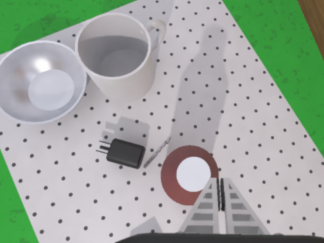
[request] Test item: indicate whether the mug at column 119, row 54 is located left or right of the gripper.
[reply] Left
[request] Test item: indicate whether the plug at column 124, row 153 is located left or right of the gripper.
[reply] Left
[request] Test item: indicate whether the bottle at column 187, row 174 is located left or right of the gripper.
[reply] Left
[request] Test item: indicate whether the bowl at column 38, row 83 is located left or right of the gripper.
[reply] Left
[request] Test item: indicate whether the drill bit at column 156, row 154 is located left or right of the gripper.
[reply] Left
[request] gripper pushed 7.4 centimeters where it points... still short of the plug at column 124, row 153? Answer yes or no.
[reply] Yes
